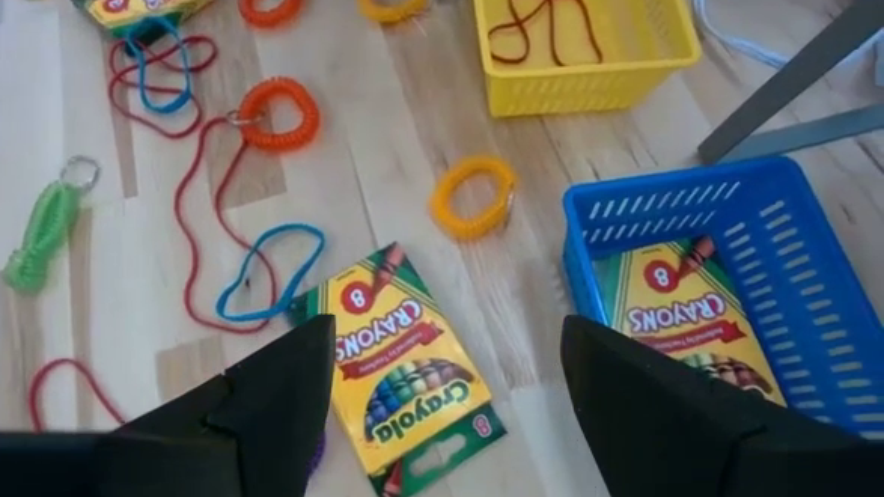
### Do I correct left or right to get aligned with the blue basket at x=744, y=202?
The blue basket at x=744, y=202? right.

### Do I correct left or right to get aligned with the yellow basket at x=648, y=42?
The yellow basket at x=648, y=42? right.

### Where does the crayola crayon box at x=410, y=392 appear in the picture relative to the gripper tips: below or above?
In the picture, the crayola crayon box at x=410, y=392 is below the gripper tips.

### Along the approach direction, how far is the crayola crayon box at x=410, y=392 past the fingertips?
Around 107 mm forward.

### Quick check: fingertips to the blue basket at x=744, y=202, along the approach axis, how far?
142 mm from the fingertips.

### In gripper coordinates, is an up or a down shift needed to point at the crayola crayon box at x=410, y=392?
Move the gripper down.

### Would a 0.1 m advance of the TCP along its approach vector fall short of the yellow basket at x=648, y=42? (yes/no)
Yes.

